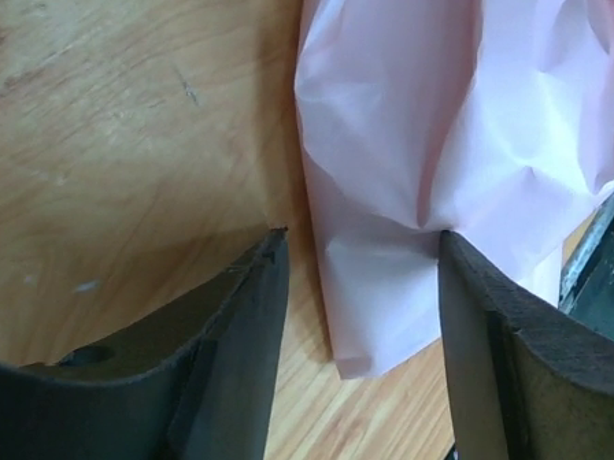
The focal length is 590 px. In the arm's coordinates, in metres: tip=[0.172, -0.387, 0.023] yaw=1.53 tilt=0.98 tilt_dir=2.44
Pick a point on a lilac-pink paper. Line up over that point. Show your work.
Lilac-pink paper: at (506, 70)
Spot straight below the gripper: (360, 242)
Error right in the image: about 0.020 m
Error up in the image: about 0.043 m
Image right, in the arm's axes = (cos(yaw), sin(yaw)) = (cos(1.53), sin(1.53)) = (0.041, 0.999)
Image up, in the arm's axes = (-sin(yaw), cos(yaw)) = (-0.999, 0.041)
Move = error right * image right + error up * image up = 0.020 * (0.041, 0.999) + 0.043 * (-0.999, 0.041) = (-0.042, 0.022) m
New position = tip + move = (0.172, -0.387) + (-0.042, 0.022) = (0.130, -0.365) m
Length of the move = sqrt((-0.042)^2 + 0.022^2) = 0.047 m
Lined up already (within 0.02 m)? 0.047 >= 0.02, so no
